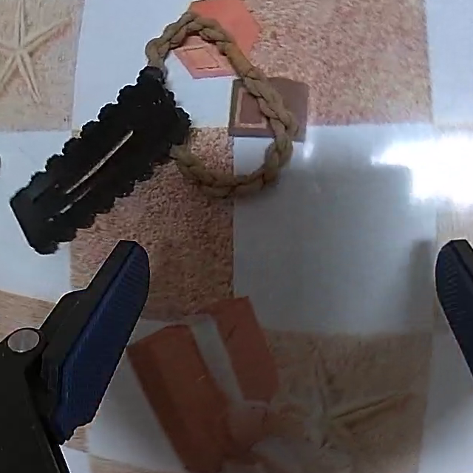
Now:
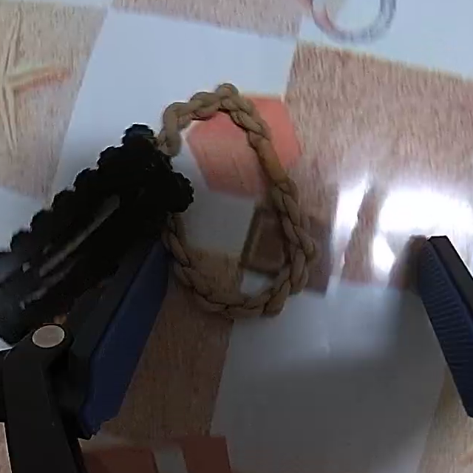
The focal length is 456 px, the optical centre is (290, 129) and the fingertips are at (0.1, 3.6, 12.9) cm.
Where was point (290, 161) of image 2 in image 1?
[254, 40]
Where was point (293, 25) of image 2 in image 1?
out of view
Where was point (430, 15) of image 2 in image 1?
out of view
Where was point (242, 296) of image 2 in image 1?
[241, 177]
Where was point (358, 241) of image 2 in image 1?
[325, 90]
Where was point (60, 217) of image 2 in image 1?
[85, 146]
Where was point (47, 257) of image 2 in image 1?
[73, 180]
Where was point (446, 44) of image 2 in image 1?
out of view
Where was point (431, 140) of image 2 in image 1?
out of view
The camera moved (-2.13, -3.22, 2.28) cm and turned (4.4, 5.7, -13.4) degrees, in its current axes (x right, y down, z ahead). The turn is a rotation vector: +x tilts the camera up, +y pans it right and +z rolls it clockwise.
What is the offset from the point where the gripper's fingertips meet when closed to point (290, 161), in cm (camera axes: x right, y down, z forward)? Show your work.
Same point in image 1: (254, 40)
Lens distortion: small
Corrected for the turn = (254, 40) rotated by (-4.4, -5.7, 13.4) degrees = (227, 64)
Shift in y = 64 - 161 = -97 px
Pixels from centre = 64 - 129 = -65 px
Depth = (focal length * move down - pixels from centre * move ahead) / shift = (456 * (-3.22) - (-65) * 2.28) / (-97) = (-1468.32 - (-148.2)) / (-97) = -1320.12 / (-97) = 13.6 cm
Right of the camera = (x - centre x) * depth / focal length = (290 - 290) * 13.6 / 456 = 0.0 cm
Down from the camera = (y - centre y) * depth / focal length = (161 - 129) * 13.6 / 456 = 1.0 cm
From the fingertips = (right, down, depth) - fingertips = (0.0, 1.0, 13.6) - (0.1, 3.6, 12.9) = (-0.1, -2.6, 0.7) cm
Would the fingertips close on that exact spot? no
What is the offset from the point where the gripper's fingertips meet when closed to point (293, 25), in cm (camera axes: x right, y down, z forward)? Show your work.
Same point in image 1: out of view, so can't triangulate
Depth ≈ 14.0 cm
Right of the camera = (x - centre x) * depth / focal length = (293 - 290) * 14.0 / 456 = 0.1 cm
Down from the camera = (y - centre y) * depth / focal length = (25 - 129) * 14.0 / 456 = -3.2 cm
From the fingertips = (right, down, depth) - fingertips = (0.1, -3.2, 14.0) - (0.1, 3.6, 12.9) = (0.0, -6.8, 1.1) cm
Would the fingertips close on that exact spot? no
